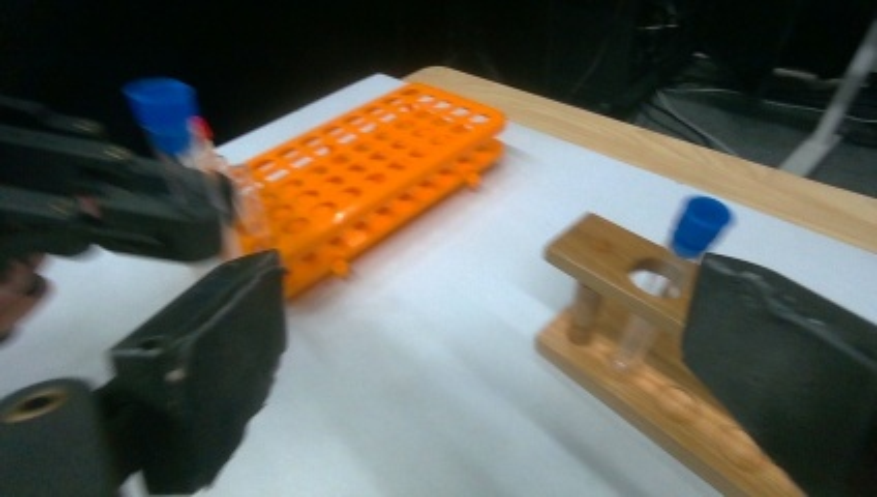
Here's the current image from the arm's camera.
How long is the ribbed blue plastic cap at pixel (704, 218) from one end to the other? Give it in cm. Digits only.

2.3

Tell me the distance between the camera and the ribbed blue plastic cap at pixel (704, 218). Give it in cm. Digits only.

15.2

